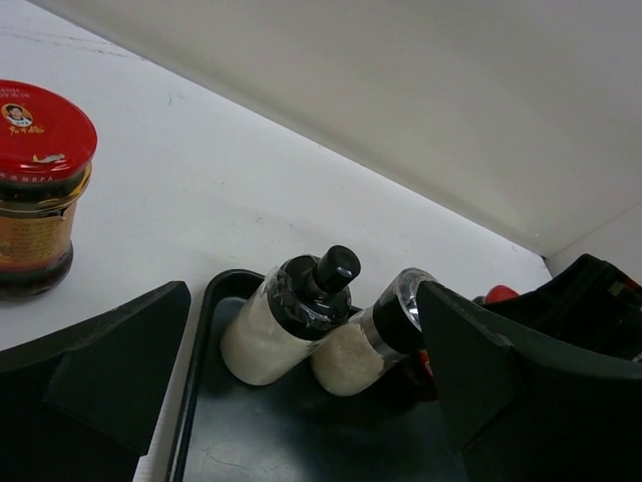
(1) Which has the larger depth value, the red-capped jar seen at column 47, row 136 or the black tray seen at column 282, row 431? Use a full sentence.
Solution: Of the two, the red-capped jar seen at column 47, row 136 and the black tray seen at column 282, row 431, the farther is the black tray.
(2) Please check if the black knob cap seen at column 337, row 268's width goes beyond 0.7 inches. Write 1 for yes and 0 for no.
Solution: 1
(3) Estimate the camera's range to the black knob cap seen at column 337, row 268. In inches, please. A rough figure will do. Use a full sentence.
Solution: From where the picture was taken, the black knob cap seen at column 337, row 268 is about 10 inches away.
